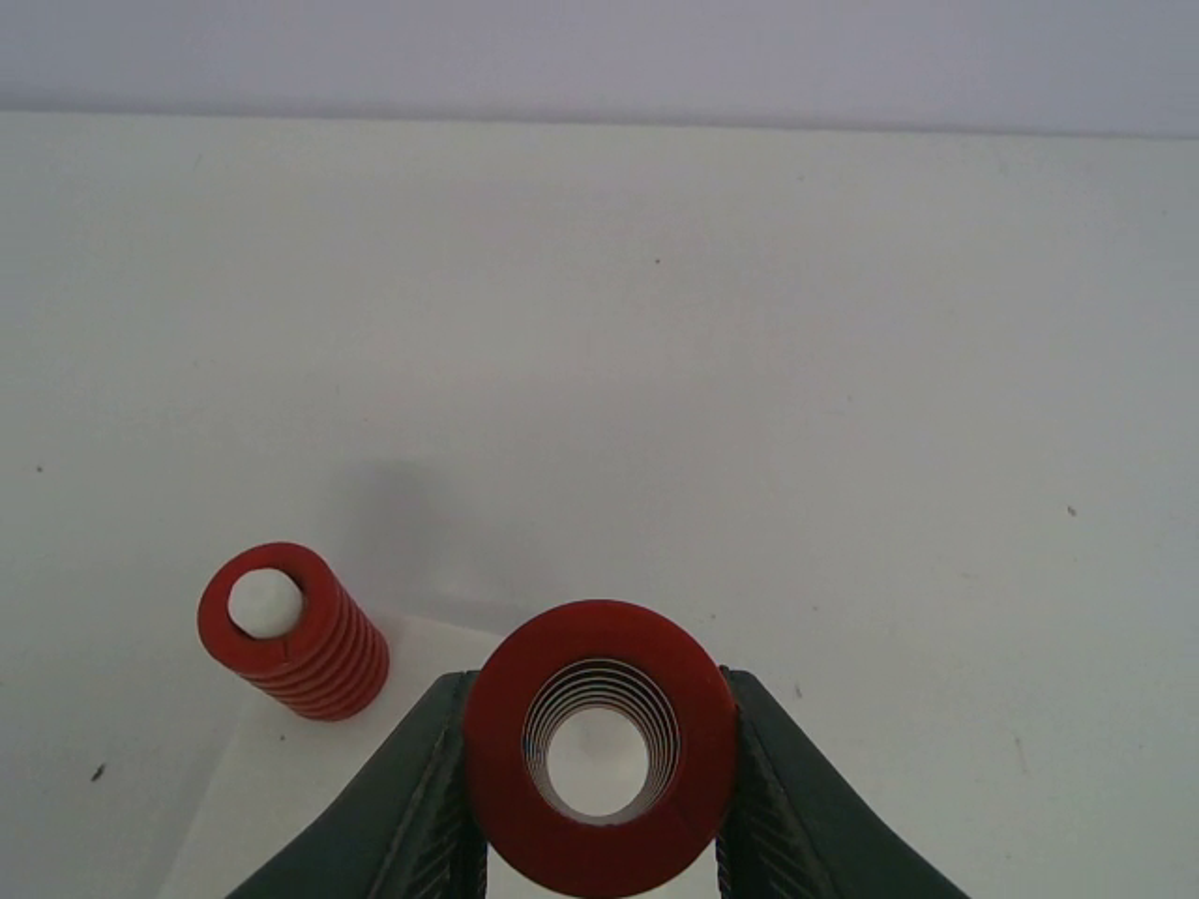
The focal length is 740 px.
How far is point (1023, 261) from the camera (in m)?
0.309
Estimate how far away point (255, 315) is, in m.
0.286
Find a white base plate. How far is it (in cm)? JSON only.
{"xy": [263, 806], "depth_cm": 18.9}
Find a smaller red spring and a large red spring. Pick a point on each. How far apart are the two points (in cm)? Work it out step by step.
Smaller red spring: pixel (291, 633), depth ≈ 15.9 cm
Large red spring: pixel (600, 637), depth ≈ 8.8 cm
Offset in the image plane ≈ 6.9 cm
Depth offset = 15.9 - 8.8 = 7.1 cm
Distance = √(offset in the image plane² + depth offset²) = √(6.9² + 7.1²) = 9.9 cm
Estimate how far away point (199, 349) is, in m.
0.277
